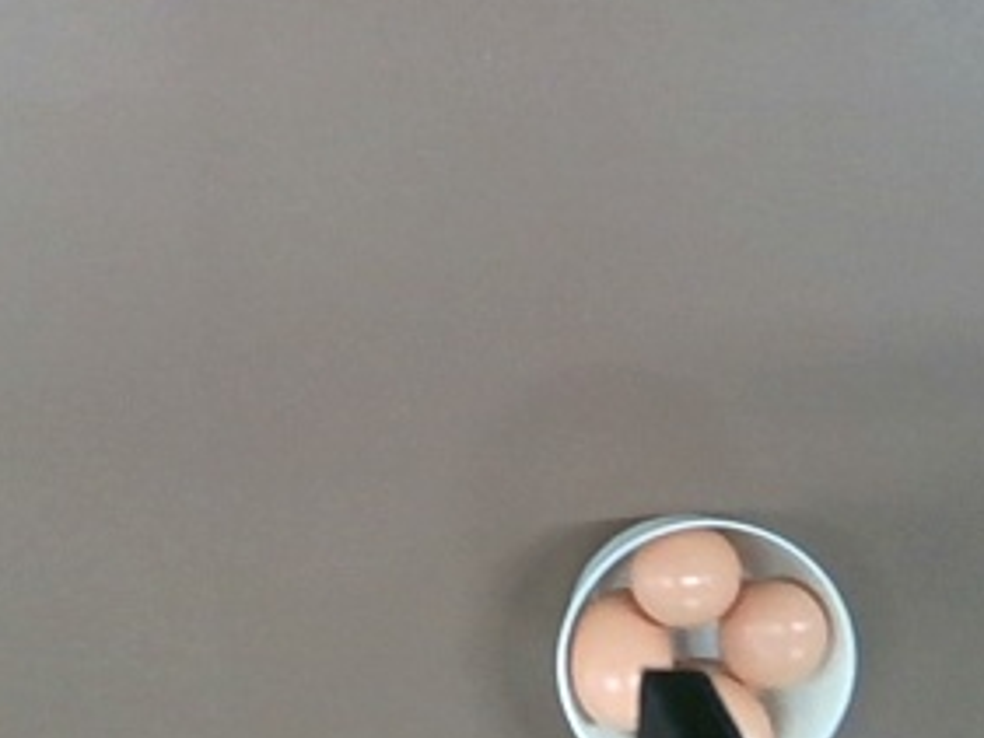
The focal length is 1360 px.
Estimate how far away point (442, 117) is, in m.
0.565
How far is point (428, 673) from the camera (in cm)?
58.6
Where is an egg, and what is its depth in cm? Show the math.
Location: (618, 638)
Edges: (585, 711), (641, 615)
Span in pixels = sqrt((641 - 585)^2 + (711 - 615)^2) = 111 px
Physical span ≈ 4.4 cm
Depth = focal length * physical span / span in pixels = 1360 * 4.4 / 111 = 53.9 cm
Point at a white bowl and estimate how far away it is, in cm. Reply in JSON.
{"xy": [803, 708], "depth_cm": 54.3}
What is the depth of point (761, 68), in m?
0.560
